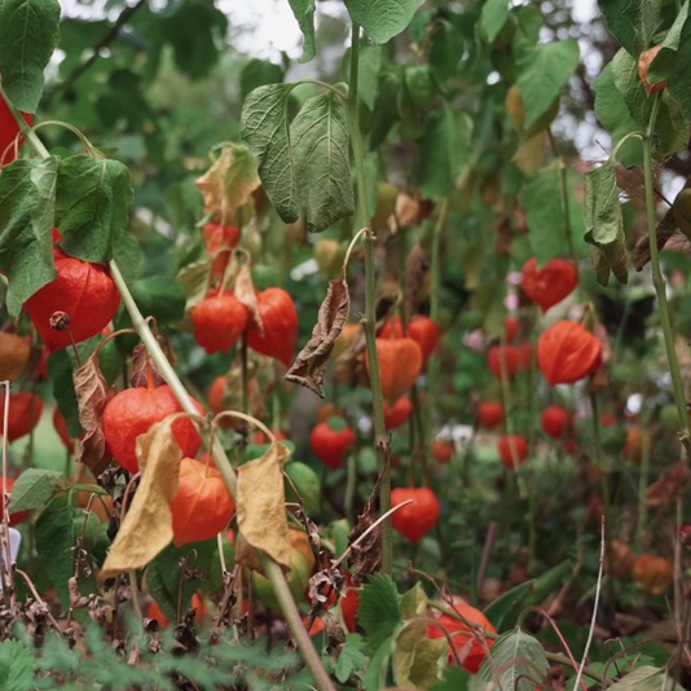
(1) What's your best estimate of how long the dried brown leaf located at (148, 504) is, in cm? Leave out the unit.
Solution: 6.9
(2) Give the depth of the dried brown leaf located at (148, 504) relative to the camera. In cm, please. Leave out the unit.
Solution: 62.6
